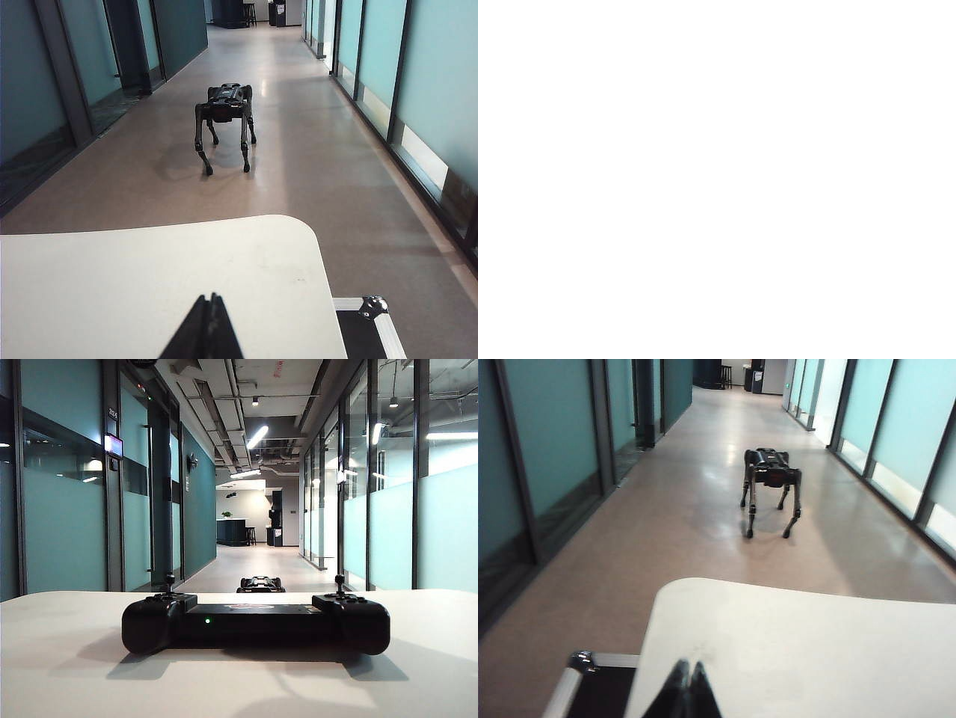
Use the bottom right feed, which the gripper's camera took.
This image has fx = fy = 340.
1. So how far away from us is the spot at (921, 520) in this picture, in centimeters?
234.9
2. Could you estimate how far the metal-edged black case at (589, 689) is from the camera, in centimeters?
55.7
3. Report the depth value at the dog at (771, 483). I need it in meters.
1.997
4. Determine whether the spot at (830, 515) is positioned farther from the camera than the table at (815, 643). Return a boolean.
True
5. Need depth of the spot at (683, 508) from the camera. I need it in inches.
96.6
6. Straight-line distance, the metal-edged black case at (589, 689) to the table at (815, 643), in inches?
16.0
